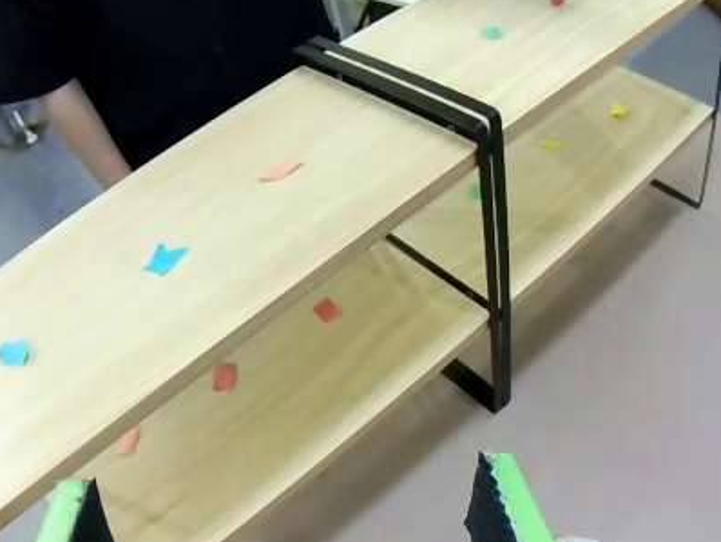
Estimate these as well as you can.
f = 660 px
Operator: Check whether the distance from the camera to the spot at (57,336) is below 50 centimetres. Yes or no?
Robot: yes
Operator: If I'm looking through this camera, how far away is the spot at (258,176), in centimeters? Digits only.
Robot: 44.1
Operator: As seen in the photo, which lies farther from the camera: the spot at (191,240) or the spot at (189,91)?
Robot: spot at (189,91)
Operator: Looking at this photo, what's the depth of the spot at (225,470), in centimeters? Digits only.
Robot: 49.5
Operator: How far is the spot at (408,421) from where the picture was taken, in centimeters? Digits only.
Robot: 67.9
